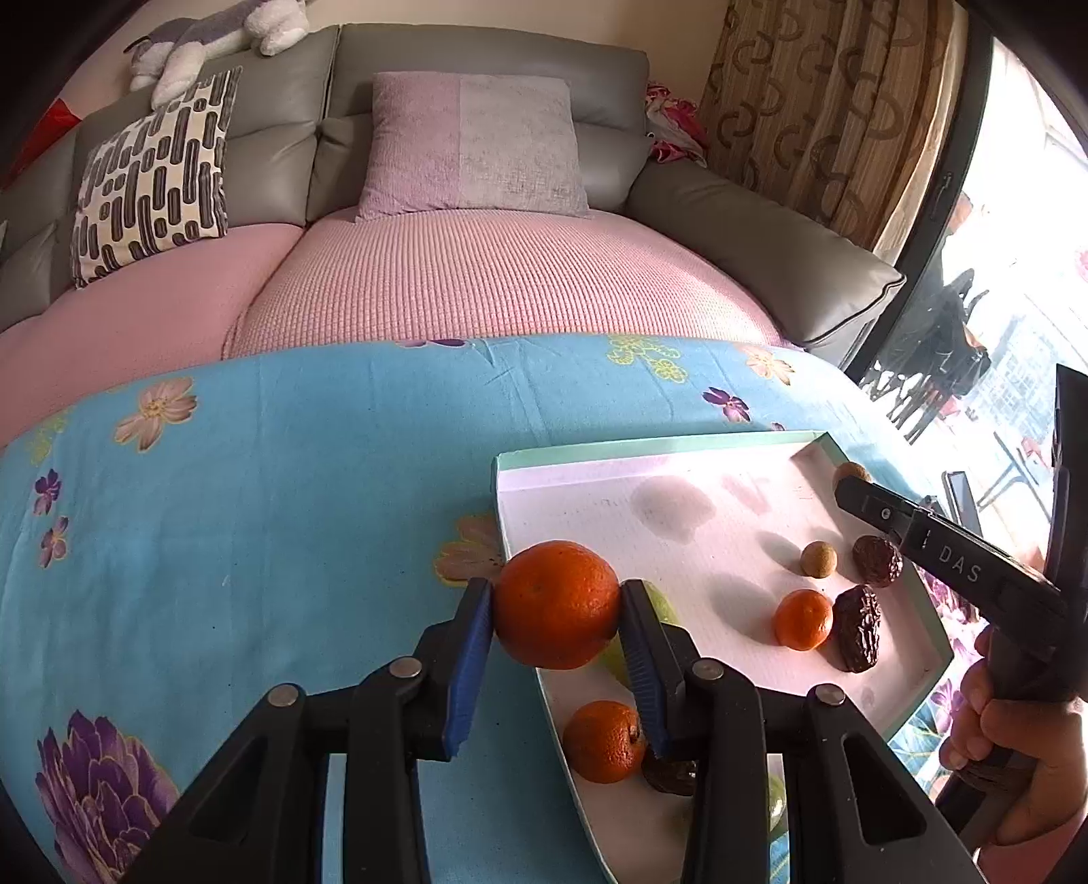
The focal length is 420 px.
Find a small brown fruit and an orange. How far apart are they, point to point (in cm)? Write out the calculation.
Small brown fruit: at (817, 559), depth: about 23.3 cm
Orange: at (557, 593), depth: about 10.7 cm
Gap across the image: about 17.6 cm
Depth gap = 23.3 - 10.7 = 12.6 cm
Total distance = sqrt(gap across the image^2 + depth gap^2) = sqrt(17.6^2 + 12.6^2) = 21.6 cm
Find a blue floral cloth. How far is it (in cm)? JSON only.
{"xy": [209, 535], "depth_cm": 18.3}
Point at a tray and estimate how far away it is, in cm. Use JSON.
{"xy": [715, 520], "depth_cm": 26.0}
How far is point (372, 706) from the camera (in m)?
0.063
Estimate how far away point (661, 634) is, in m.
0.087
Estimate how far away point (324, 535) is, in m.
0.204
